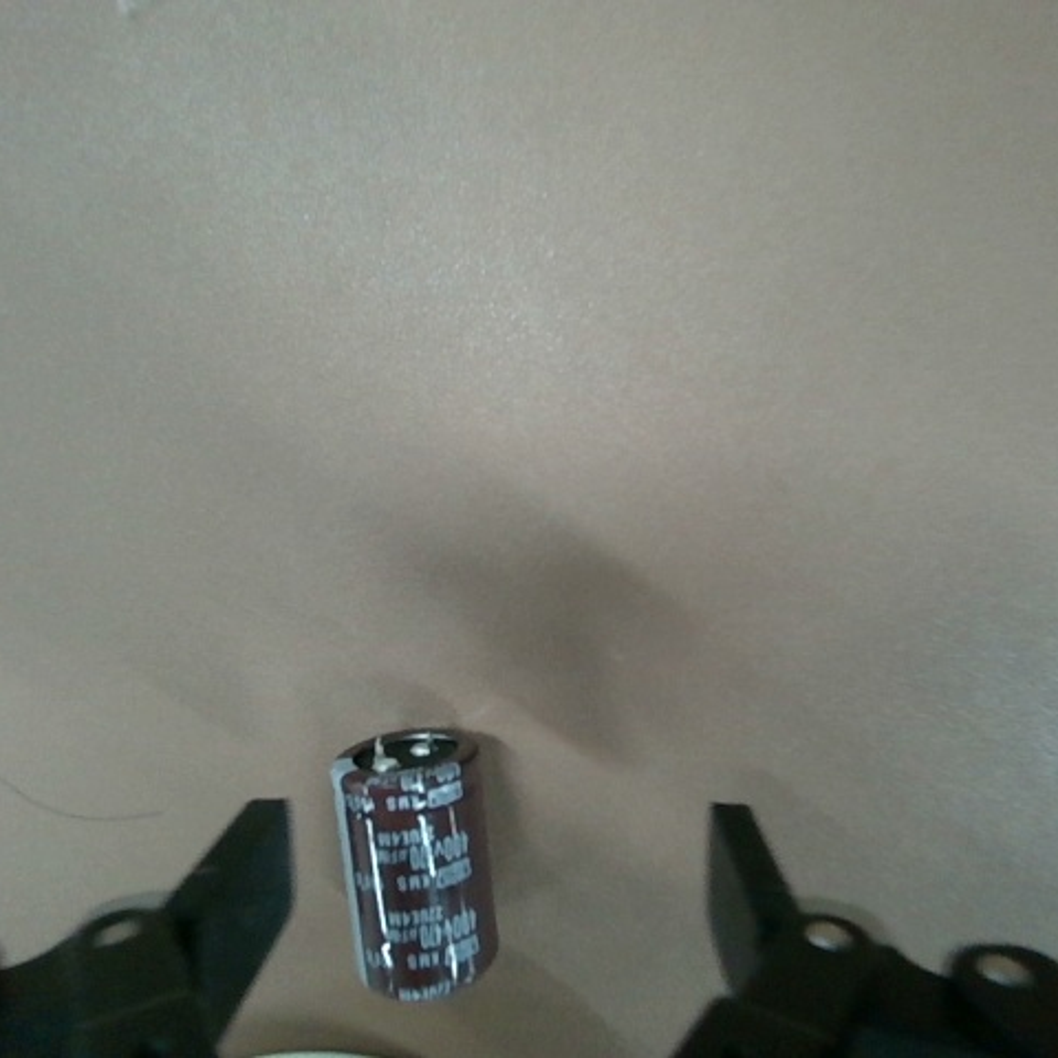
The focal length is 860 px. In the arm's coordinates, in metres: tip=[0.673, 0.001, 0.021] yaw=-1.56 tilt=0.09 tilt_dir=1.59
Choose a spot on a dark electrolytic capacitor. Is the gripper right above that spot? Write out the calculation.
Dark electrolytic capacitor: pixel (408, 794)
Spot straight below the gripper: (515, 809)
Error right in the picture ≈ -0.016 m
Error up in the picture ≈ 0.014 m
Picture right, in the arm's axes = (cos(yaw), sin(yaw)) = (cos(-1.56), sin(-1.56)) = (0.011, -1.000)
Picture up, in the arm's axes = (-sin(yaw), cos(yaw)) = (1.000, 0.011)
Move = error right · picture right + error up · picture up = -0.016 · (0.011, -1.000) + 0.014 · (1.000, 0.011) = (0.014, 0.016) m
Goal = tip + move = (0.673, 0.001) + (0.014, 0.016) = (0.687, 0.017) m
Length of the move = √(0.014² + 0.016²) = 0.021 m
Lined up (within 0.02 m)? 0.021 ≥ 0.02, so no
